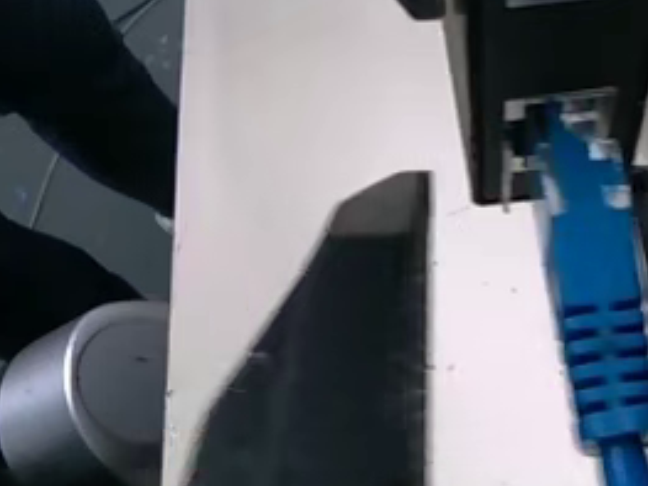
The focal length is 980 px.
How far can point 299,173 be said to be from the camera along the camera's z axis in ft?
0.872

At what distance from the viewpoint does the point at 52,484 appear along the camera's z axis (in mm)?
417

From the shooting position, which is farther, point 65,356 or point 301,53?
point 65,356

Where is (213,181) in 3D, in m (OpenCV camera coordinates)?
(-0.031, -0.018, 0.279)

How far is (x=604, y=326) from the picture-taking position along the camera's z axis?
0.292 feet

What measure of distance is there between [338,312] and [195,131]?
22.5 cm

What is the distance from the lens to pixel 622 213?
9.5 centimetres

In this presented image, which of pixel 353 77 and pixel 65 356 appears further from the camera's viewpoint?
pixel 65 356

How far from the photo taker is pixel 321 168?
0.263 m

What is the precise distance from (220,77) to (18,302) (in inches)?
23.25

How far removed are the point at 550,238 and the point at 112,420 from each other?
34.2cm

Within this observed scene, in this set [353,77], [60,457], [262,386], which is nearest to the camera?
[262,386]

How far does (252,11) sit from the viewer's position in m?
0.305

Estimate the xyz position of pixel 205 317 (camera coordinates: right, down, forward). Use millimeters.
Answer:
(-30, 18, 260)

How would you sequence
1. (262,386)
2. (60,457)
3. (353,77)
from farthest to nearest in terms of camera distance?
(60,457) > (353,77) > (262,386)

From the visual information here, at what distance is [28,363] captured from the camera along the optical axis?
1.442ft

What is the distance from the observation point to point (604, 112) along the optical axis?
0.103m

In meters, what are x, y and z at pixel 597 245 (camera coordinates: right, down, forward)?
(0.027, 0.000, 0.094)

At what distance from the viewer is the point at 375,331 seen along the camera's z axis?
7.1 centimetres

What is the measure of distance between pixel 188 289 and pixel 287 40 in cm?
8.0

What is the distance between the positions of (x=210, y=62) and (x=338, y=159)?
65 millimetres

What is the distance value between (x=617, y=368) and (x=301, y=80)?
0.205 meters
